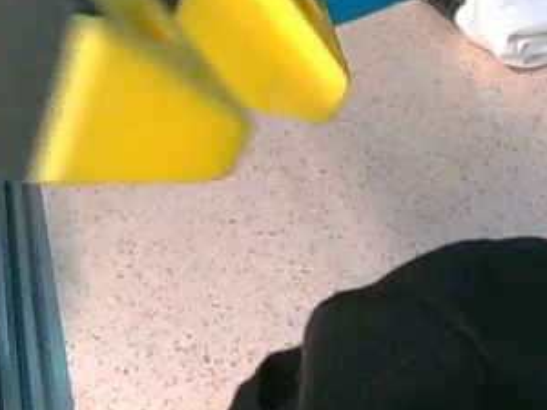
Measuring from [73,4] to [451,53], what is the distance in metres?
0.540

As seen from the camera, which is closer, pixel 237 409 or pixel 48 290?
pixel 237 409

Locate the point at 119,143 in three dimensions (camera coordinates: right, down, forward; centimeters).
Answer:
(-2.8, -1.1, 13.5)

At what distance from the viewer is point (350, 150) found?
556 millimetres

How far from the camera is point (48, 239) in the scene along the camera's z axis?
1.817 ft

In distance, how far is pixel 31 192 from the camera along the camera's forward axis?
60.3 cm

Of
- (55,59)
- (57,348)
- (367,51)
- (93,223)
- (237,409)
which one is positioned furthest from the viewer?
(367,51)

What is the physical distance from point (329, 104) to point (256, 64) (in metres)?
0.024

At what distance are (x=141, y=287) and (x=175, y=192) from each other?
0.096m

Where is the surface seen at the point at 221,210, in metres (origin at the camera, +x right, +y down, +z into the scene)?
(-0.038, 0.005, 0.536)

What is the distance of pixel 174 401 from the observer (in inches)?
16.54

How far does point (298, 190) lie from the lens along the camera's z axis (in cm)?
53.5

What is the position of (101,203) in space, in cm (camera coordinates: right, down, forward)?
(-13.5, 0.0, 57.2)

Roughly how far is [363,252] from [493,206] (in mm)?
95

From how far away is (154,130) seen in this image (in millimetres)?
136

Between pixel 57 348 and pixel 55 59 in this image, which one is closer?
pixel 55 59

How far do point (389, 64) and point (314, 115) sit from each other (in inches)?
17.42

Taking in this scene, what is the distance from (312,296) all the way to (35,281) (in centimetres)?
20.8

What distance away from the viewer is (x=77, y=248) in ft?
1.764

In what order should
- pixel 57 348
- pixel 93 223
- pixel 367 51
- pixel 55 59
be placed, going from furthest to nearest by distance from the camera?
1. pixel 367 51
2. pixel 93 223
3. pixel 57 348
4. pixel 55 59

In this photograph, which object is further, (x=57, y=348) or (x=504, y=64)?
(x=504, y=64)

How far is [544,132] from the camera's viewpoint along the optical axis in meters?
0.527

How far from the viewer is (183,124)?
13.7 cm
